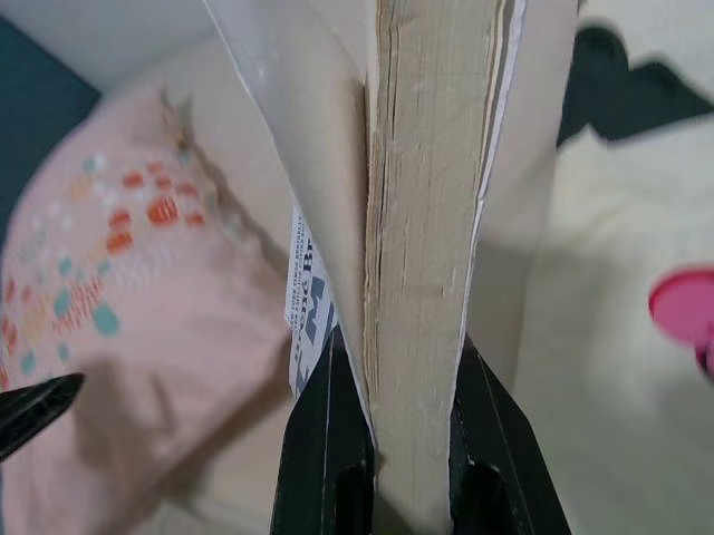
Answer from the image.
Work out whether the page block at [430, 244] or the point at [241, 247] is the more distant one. The point at [241, 247], by depth.
